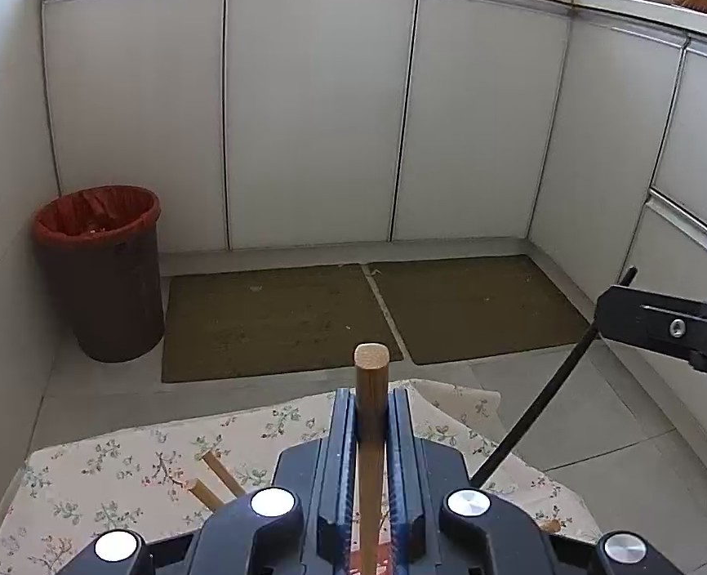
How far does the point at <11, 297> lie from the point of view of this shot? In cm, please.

around 76 cm

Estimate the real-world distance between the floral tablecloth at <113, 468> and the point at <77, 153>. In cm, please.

around 79 cm

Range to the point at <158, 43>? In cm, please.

around 89 cm

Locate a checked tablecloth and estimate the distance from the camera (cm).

I can't spot any checked tablecloth.

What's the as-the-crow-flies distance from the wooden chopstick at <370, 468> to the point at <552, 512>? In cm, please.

around 43 cm

